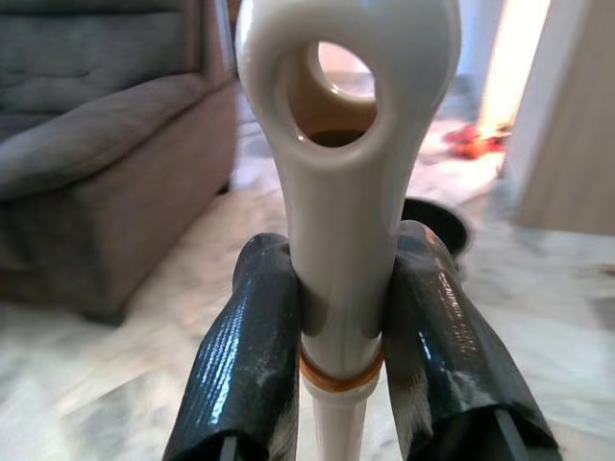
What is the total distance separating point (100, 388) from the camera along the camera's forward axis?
948 millimetres

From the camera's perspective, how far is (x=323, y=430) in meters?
0.128

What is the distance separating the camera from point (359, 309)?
8.1 centimetres

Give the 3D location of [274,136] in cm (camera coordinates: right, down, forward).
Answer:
(-0.6, -1.5, 6.3)

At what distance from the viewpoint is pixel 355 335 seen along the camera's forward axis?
0.086 m

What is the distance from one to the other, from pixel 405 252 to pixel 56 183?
933mm

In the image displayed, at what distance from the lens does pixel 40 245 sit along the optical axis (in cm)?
91.7

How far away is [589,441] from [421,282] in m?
1.038

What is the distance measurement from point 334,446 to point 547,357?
1.054 meters

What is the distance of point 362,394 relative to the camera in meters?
0.105

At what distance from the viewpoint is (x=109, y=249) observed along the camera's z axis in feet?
3.061

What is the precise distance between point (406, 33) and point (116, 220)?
989 millimetres

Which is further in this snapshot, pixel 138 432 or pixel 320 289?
pixel 138 432

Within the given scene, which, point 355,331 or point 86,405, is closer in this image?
point 355,331

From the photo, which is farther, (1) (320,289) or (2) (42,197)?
(2) (42,197)

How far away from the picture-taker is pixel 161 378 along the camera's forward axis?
0.966m

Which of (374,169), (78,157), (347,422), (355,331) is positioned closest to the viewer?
(374,169)

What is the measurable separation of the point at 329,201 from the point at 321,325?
3.3cm

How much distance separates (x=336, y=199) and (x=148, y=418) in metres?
1.003

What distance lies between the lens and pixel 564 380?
92.1 cm

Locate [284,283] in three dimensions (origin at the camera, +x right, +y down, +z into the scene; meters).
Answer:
(-0.005, 0.010, 0.075)

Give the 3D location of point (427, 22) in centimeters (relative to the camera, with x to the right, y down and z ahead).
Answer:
(2.1, -3.7, 6.9)

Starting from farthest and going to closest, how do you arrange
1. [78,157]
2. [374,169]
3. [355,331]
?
[78,157] → [355,331] → [374,169]
